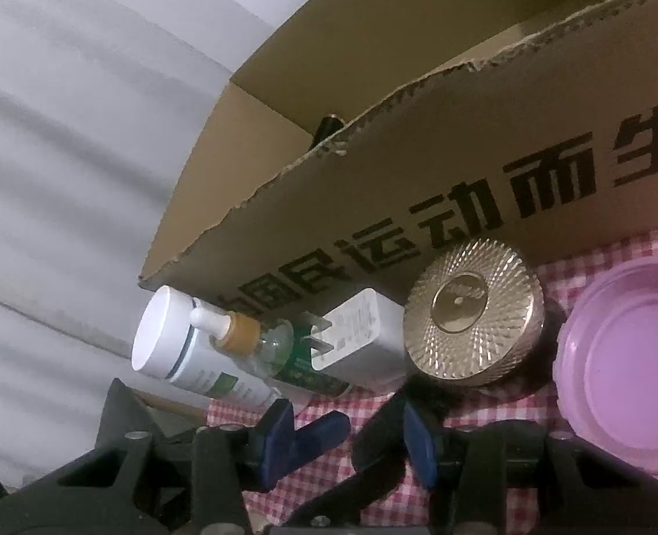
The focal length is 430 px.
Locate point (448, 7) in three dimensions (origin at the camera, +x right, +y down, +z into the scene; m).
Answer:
(0.083, -0.189, 0.265)

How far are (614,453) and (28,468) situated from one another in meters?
1.168

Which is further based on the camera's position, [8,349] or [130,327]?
[130,327]

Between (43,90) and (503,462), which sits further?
(43,90)

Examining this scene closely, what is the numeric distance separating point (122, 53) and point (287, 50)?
3.659 ft

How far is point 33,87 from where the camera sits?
0.945 metres

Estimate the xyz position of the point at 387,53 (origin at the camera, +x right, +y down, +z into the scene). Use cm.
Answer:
(4.4, -16.9, 31.1)

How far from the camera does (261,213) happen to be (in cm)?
16.8

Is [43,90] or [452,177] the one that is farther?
[43,90]

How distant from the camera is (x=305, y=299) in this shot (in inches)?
9.21

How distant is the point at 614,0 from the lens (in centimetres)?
7.0

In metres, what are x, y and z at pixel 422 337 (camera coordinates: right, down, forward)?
(0.035, 0.026, 0.157)

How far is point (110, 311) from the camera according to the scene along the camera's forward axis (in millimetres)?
1049

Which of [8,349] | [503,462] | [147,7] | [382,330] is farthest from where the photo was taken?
[147,7]

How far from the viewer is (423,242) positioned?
0.570 ft

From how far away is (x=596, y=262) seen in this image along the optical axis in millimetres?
156

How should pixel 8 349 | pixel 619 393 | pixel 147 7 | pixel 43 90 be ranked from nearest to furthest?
pixel 619 393, pixel 8 349, pixel 43 90, pixel 147 7

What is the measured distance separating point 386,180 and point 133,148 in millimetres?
1204

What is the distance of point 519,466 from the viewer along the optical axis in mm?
76

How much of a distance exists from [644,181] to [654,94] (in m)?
0.039

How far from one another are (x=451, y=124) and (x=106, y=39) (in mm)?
1387

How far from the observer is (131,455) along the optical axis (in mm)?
74

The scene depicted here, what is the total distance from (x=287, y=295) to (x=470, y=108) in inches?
5.84
